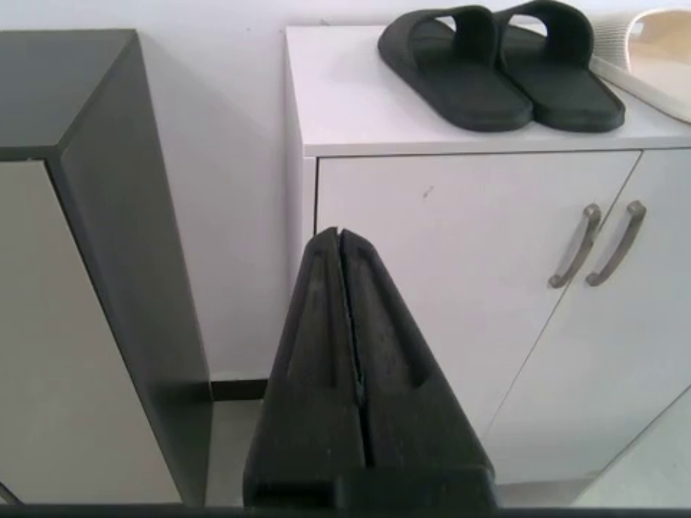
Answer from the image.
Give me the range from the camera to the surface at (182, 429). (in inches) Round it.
~31 in.
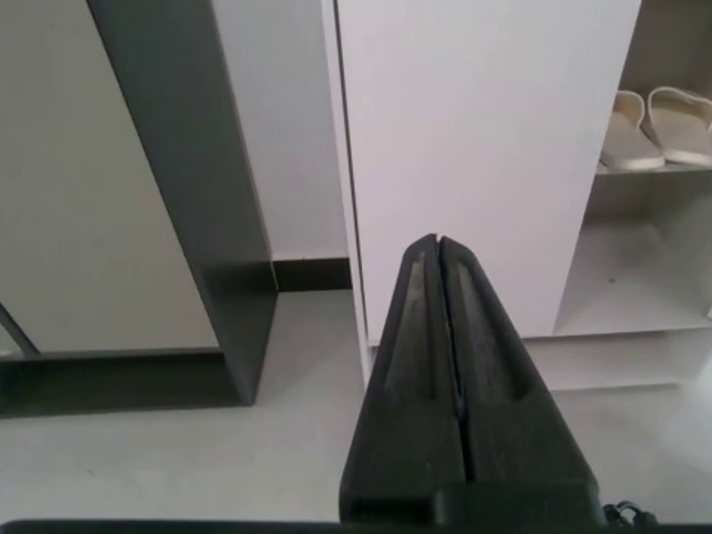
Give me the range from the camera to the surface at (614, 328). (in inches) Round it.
~28 in.
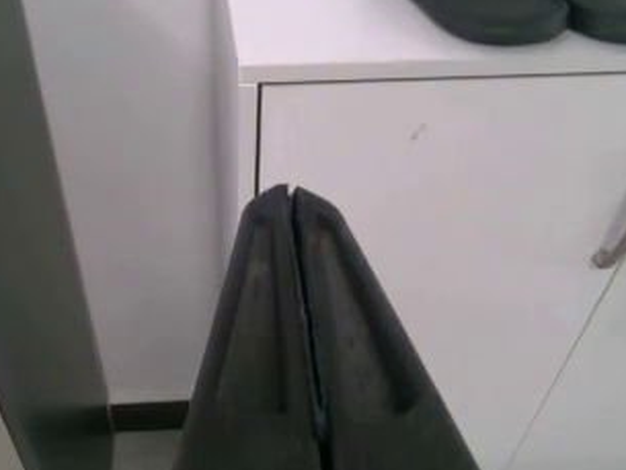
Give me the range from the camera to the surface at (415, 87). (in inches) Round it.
~16 in.
